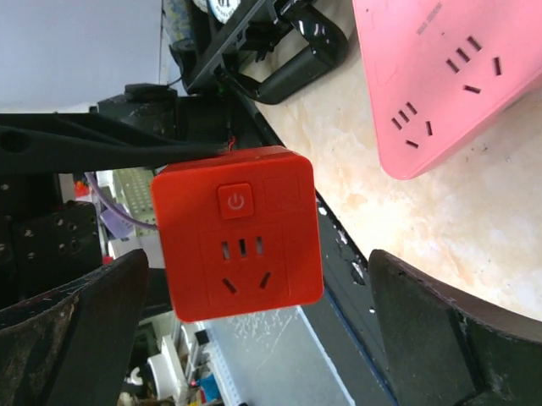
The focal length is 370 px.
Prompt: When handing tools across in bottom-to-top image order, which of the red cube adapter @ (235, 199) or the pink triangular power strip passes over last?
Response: the pink triangular power strip

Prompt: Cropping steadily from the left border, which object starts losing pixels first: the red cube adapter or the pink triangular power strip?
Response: the red cube adapter

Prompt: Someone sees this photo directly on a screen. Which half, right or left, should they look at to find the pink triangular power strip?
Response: right

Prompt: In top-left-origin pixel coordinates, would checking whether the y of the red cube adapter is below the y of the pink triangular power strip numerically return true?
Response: no

